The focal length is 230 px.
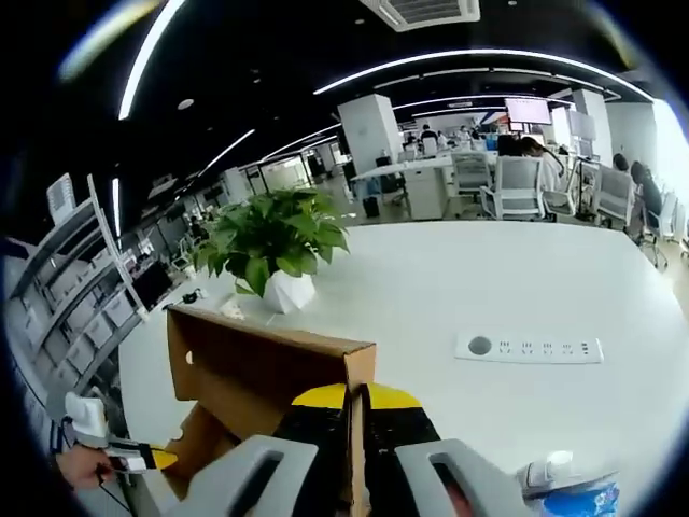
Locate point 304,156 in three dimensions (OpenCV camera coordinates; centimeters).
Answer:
(-133.1, -309.9, 512.8)

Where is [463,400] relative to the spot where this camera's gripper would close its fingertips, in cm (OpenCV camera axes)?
(14.1, 11.9, 13.7)

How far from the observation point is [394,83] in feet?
12.177

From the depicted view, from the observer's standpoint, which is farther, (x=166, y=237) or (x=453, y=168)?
(x=166, y=237)

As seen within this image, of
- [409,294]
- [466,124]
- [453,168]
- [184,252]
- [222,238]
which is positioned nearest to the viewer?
[222,238]

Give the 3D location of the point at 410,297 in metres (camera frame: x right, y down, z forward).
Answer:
(0.122, 0.045, 0.498)

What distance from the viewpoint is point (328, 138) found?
497.1 cm

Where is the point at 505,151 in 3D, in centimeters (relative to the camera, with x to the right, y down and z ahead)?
(133.8, -113.4, 148.1)

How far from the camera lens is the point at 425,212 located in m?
2.969

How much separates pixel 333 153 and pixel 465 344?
5.894 m

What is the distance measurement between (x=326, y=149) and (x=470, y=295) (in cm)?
585.0

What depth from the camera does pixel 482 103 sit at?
3936 millimetres

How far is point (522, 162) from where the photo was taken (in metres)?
1.290

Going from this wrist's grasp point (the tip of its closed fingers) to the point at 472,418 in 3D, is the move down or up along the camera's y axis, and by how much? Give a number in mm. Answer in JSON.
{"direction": "down", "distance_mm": 135}

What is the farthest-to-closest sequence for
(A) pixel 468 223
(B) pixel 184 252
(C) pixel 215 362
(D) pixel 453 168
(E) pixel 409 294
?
(B) pixel 184 252, (D) pixel 453 168, (A) pixel 468 223, (E) pixel 409 294, (C) pixel 215 362

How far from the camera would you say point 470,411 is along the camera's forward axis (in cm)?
24.4

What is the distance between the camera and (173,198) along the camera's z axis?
13.501 ft

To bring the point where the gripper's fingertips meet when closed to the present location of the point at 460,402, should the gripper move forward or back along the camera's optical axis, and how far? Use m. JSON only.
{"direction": "forward", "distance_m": 0.135}

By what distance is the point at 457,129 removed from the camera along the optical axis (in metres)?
4.662

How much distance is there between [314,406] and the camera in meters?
0.081

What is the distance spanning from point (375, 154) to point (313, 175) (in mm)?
1690

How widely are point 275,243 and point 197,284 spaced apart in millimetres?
923

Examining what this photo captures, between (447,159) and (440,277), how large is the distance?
3020 mm

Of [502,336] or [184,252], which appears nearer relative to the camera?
[502,336]

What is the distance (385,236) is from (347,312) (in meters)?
0.426

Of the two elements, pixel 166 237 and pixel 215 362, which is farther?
pixel 166 237

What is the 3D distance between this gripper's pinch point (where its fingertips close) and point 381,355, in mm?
270
